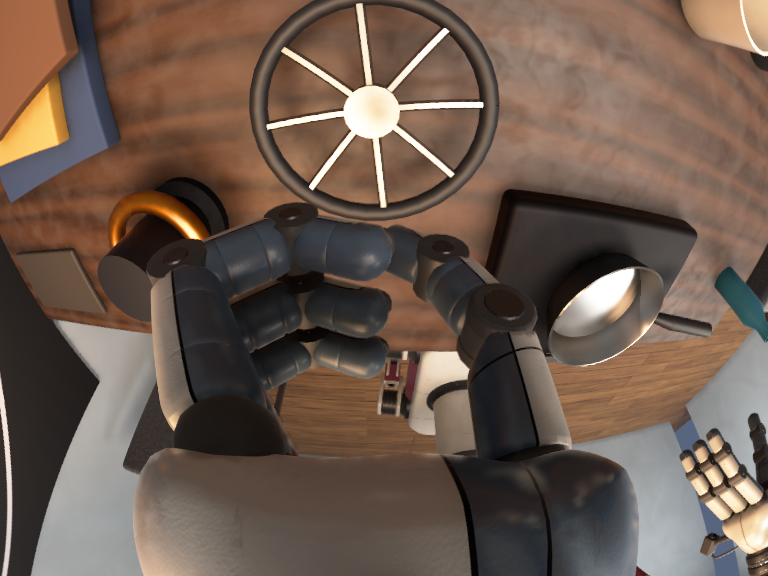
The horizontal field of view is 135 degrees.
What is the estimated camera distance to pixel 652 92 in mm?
218

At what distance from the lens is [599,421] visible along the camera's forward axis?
2.40 m

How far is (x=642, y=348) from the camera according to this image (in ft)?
5.55

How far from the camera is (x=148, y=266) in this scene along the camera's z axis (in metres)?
0.07

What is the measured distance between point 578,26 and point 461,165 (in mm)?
190

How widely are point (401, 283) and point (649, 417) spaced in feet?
12.62

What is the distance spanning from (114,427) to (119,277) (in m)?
1.16

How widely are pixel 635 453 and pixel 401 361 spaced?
314.0cm

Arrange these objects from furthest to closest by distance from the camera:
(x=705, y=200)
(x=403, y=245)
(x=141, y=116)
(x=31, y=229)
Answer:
1. (x=31, y=229)
2. (x=705, y=200)
3. (x=141, y=116)
4. (x=403, y=245)

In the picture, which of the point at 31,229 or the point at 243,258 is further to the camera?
the point at 31,229

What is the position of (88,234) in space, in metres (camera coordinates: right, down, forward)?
(-0.437, -0.079, 0.339)

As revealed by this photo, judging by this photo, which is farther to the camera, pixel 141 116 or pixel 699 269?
pixel 699 269

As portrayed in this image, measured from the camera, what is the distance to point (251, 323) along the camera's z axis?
0.09m

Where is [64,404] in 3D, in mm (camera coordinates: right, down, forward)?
(-1009, 368, 629)

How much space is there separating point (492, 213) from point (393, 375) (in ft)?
2.87

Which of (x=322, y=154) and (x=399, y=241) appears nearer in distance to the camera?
(x=399, y=241)

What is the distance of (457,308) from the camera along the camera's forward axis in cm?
9.9

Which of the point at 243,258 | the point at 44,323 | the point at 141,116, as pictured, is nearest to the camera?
the point at 243,258

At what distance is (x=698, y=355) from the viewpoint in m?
1.82

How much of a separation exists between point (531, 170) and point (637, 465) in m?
3.91

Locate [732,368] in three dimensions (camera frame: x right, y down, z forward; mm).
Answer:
(3551, 820, 1878)

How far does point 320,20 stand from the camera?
8.18 inches

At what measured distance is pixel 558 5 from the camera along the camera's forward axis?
0.601ft
